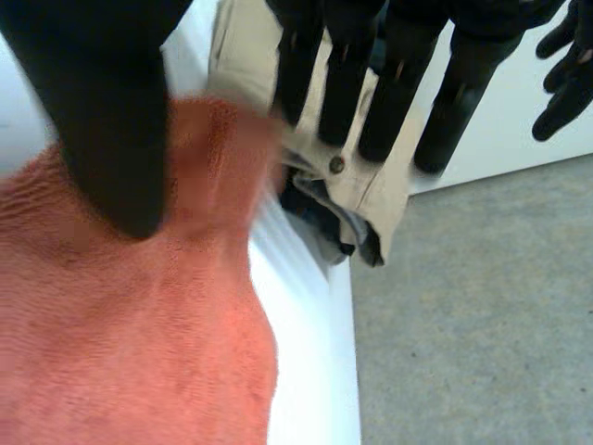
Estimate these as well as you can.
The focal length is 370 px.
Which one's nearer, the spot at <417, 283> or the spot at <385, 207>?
the spot at <385, 207>
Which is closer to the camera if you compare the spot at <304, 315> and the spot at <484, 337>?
the spot at <304, 315>
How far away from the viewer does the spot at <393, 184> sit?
448 mm
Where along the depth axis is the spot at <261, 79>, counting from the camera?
326 mm
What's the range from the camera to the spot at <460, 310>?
637 mm
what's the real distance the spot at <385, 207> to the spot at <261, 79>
209 mm
